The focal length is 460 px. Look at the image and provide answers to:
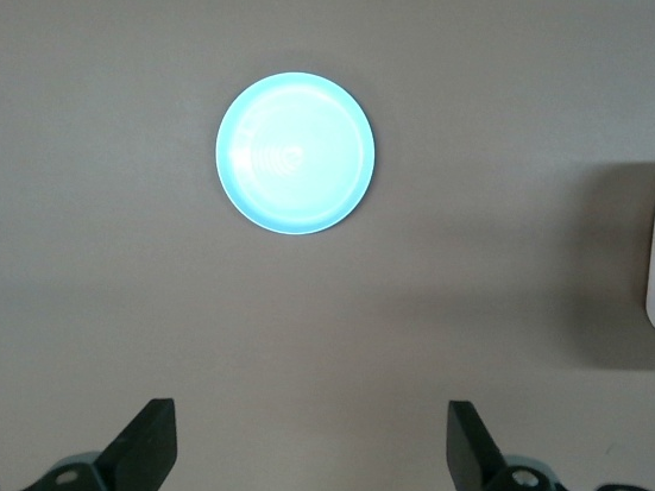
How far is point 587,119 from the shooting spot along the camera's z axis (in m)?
0.531

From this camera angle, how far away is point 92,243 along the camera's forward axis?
1.921ft

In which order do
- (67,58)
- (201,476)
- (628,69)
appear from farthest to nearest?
(201,476) > (67,58) > (628,69)

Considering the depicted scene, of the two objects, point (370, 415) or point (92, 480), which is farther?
point (370, 415)

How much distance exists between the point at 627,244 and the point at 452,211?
21.7cm

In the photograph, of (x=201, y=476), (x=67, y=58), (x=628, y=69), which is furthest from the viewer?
(x=201, y=476)

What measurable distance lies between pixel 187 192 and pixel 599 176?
0.498 meters

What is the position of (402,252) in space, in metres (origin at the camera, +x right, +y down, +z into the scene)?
(0.092, 0.009, 0.563)

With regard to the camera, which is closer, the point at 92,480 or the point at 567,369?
the point at 92,480

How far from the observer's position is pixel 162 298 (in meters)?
0.589

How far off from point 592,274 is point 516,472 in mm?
527

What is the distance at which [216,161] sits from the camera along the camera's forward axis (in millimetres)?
546

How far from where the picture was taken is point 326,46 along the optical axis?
0.540 metres

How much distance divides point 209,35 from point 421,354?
465 mm

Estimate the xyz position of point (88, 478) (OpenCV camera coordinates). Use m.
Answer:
(-0.055, 0.053, 0.105)

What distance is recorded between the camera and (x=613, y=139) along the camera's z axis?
53.2 cm

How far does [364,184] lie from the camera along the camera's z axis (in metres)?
0.544

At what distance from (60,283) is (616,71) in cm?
72.5

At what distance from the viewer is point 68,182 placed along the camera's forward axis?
57.8 centimetres

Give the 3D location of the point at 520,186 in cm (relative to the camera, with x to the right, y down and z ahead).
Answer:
(23.1, -7.1, 54.5)

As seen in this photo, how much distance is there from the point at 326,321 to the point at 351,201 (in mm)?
154

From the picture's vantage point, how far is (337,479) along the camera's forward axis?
60.5 centimetres
